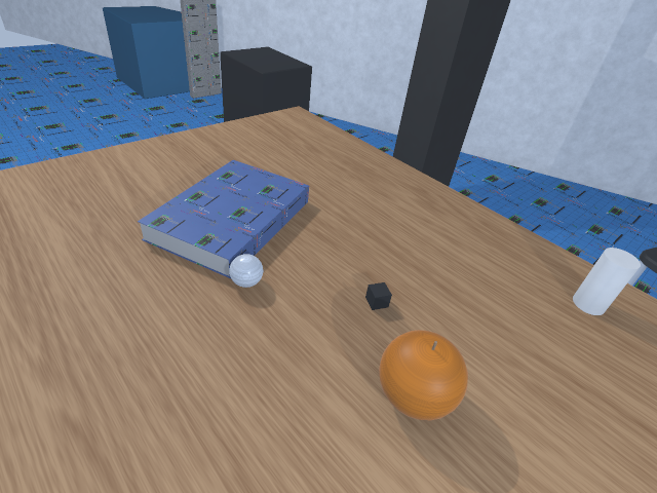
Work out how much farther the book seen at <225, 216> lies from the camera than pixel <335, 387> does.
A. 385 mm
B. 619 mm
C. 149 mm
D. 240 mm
C. 149 mm
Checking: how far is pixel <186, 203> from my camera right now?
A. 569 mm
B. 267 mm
A. 569 mm
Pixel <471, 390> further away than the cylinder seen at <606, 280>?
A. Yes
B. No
B. No
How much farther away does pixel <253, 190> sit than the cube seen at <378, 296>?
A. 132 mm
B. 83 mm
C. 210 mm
A. 132 mm
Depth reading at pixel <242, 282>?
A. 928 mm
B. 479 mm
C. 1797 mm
B. 479 mm
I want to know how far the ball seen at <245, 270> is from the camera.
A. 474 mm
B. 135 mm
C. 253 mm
A. 474 mm
